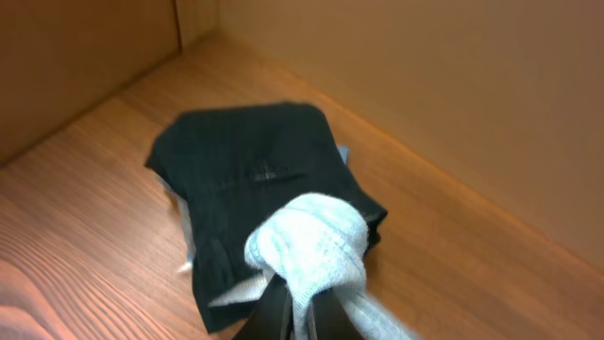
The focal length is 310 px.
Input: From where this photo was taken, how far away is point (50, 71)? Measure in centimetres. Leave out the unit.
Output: 43.5
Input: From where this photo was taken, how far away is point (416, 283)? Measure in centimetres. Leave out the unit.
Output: 49.0
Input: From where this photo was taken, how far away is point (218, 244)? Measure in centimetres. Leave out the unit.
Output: 32.3
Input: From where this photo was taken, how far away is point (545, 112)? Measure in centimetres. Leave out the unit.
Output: 44.0
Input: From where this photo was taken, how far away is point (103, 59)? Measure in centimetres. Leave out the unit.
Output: 49.8
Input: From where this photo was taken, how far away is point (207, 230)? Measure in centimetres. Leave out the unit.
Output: 32.4
